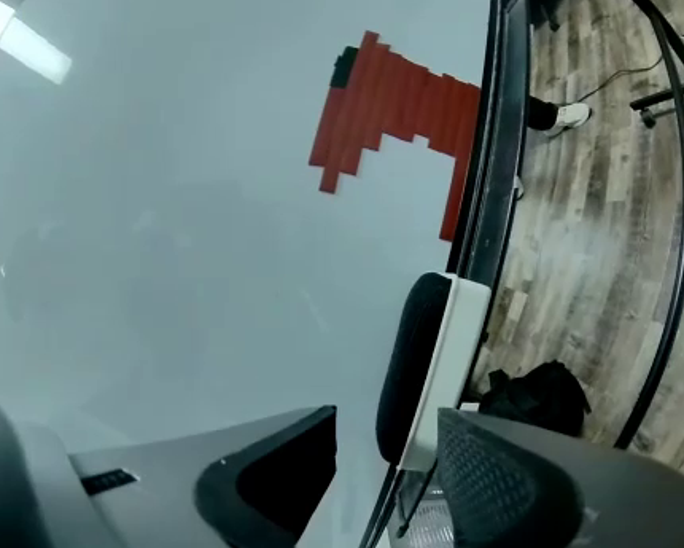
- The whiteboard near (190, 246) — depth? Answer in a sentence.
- The camera sees the whiteboard near (190, 246) at a depth of 13.9 centimeters.
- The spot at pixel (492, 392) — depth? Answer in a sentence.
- The camera sees the spot at pixel (492, 392) at a depth of 69.5 centimeters.
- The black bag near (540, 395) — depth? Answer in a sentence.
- The camera sees the black bag near (540, 395) at a depth of 53.0 centimeters.
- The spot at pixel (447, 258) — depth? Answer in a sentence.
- The camera sees the spot at pixel (447, 258) at a depth of 13.8 centimeters.
